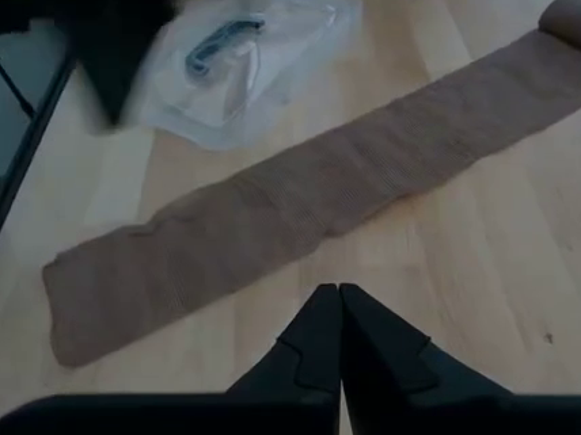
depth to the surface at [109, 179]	381 millimeters
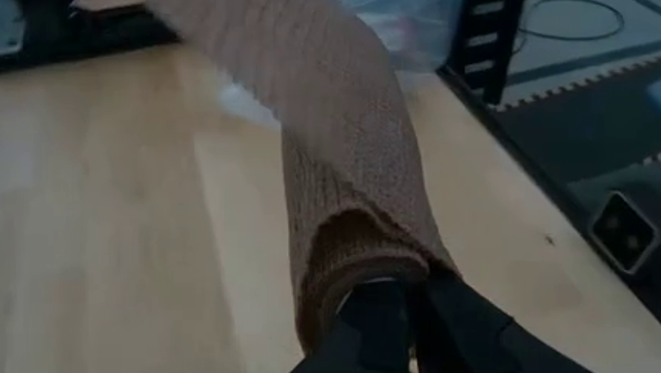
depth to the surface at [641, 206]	290 millimeters
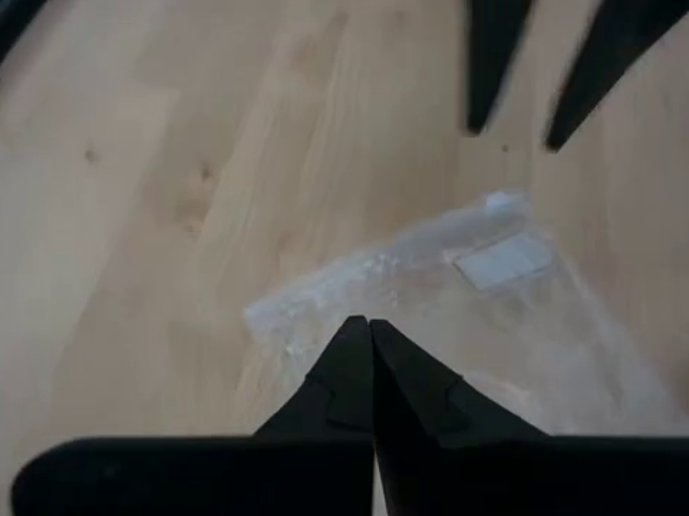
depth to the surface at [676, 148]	285 millimeters
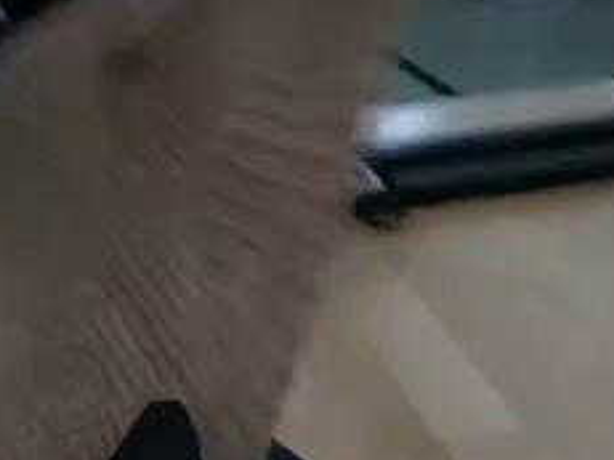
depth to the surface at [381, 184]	636 millimeters
